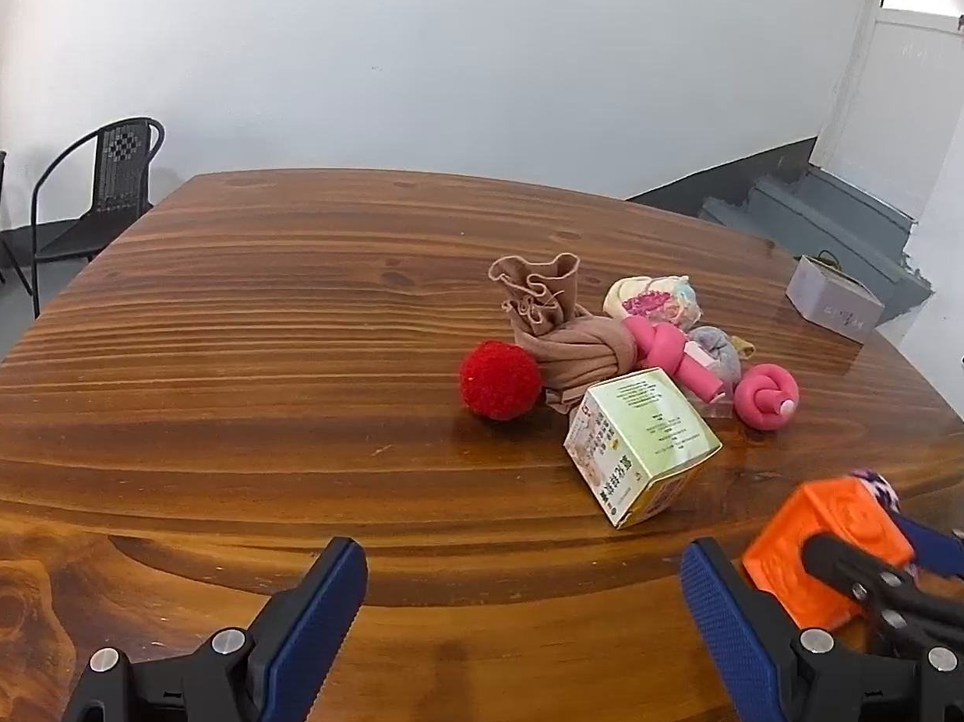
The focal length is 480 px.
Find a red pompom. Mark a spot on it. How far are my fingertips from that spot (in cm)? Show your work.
Where the fingertips would meet: pixel (522, 538), depth ≈ 13.1 cm
Red pompom: pixel (499, 381), depth ≈ 23.0 cm
Ahead = object depth − fingertip depth = 23.0 − 13.1 = 9.9 cm
Right of the fingertips ≈ -1.1 cm
Down from the fingertips ≈ -5.0 cm
Distance = √(ahead² + right² + down²) = √(9.9² + (-1.1)² + (-5.0)²) = 11.1 cm
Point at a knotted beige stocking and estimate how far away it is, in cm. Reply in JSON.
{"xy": [570, 342], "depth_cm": 24.6}
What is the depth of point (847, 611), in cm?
14.6
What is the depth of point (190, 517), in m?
0.165
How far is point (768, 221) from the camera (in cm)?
167.8
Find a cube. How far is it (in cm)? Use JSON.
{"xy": [792, 541], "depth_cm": 17.5}
